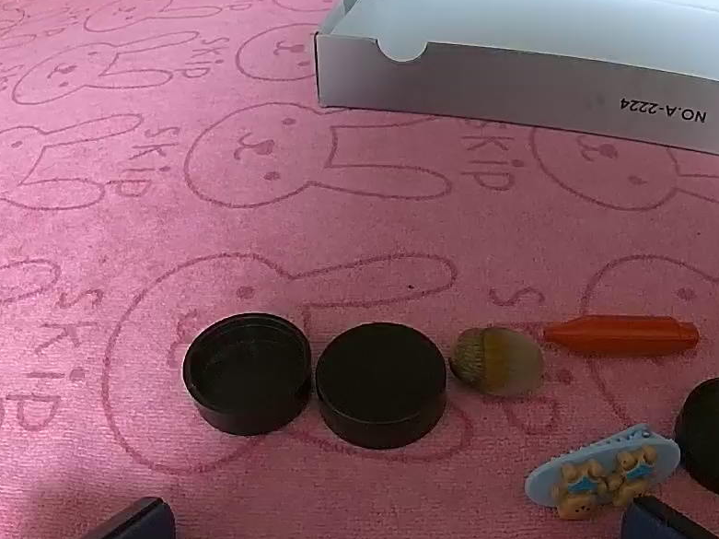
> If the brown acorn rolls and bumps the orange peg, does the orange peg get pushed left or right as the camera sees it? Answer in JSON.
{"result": "right"}
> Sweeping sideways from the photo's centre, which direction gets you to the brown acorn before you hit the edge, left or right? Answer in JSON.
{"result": "right"}
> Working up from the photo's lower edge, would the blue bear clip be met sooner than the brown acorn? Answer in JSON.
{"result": "yes"}
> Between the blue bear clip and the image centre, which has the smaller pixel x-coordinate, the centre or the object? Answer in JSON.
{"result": "the centre"}
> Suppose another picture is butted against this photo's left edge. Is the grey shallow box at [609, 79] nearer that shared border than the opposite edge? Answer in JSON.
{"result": "no"}
